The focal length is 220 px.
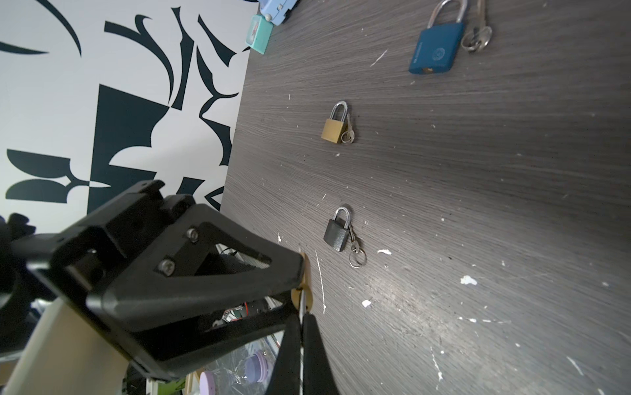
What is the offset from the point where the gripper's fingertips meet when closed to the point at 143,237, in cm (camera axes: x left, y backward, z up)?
(8.1, -2.0, 3.2)

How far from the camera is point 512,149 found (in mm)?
167

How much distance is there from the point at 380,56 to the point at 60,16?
0.612m

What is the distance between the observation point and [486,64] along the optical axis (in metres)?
0.184

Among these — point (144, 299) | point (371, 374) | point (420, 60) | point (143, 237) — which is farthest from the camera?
point (371, 374)

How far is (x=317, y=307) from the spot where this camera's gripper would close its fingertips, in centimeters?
23.4

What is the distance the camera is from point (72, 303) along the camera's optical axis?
97 mm

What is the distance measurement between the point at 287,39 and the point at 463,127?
0.381 m

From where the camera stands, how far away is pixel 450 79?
0.671ft

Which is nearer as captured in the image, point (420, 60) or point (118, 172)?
point (420, 60)

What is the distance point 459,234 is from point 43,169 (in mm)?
750

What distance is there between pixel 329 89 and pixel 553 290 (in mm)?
307

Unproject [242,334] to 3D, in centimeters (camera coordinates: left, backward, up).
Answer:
(3.0, -11.0, -6.3)

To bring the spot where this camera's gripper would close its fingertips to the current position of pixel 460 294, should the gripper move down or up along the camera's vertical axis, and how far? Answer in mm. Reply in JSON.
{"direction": "down", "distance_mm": 24}

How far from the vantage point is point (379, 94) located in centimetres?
26.2

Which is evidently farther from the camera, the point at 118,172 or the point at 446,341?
the point at 118,172

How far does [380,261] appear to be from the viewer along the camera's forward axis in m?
0.243

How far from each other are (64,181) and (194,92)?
351 millimetres

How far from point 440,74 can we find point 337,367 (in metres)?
0.325

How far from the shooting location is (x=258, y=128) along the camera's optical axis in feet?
1.643

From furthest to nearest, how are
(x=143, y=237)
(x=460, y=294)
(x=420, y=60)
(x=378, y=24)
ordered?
1. (x=378, y=24)
2. (x=420, y=60)
3. (x=460, y=294)
4. (x=143, y=237)

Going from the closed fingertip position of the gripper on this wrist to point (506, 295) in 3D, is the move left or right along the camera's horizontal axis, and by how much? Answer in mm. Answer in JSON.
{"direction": "right", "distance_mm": 153}

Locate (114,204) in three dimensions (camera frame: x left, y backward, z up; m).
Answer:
(0.094, -0.112, -0.002)

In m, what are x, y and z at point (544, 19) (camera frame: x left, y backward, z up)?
(-0.176, -0.160, 0.122)

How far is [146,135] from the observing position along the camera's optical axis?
56.2cm

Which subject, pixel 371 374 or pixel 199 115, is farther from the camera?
pixel 199 115

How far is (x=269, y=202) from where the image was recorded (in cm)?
43.8
